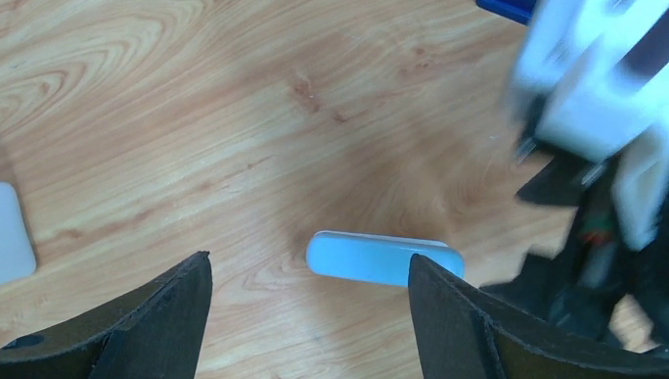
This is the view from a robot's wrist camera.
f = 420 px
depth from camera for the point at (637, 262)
Approximately 15.5cm.
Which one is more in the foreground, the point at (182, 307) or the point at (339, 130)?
The point at (182, 307).
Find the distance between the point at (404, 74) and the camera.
Approximately 32.7cm.
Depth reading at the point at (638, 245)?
Approximately 15.5cm.
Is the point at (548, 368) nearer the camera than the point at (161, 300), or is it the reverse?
The point at (548, 368).
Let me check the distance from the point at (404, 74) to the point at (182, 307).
Approximately 26.4cm.
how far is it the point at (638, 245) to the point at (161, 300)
Approximately 16.0cm.
